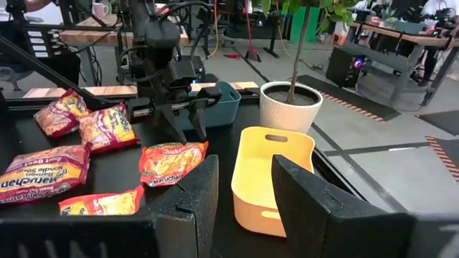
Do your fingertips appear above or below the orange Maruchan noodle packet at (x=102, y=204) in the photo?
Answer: In the photo, the fingertips are above the orange Maruchan noodle packet at (x=102, y=204).
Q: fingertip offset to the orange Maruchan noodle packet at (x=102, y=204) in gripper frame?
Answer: Head 19.3 cm left, 16.6 cm down and 18.1 cm forward.
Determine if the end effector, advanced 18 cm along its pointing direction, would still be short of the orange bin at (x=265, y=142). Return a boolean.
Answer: true
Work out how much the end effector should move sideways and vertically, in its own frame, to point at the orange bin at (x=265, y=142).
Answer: To line the gripper up with the orange bin at (x=265, y=142) in its own frame, it should move 6.6 cm right and 14.3 cm down.
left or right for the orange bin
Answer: Should be right.
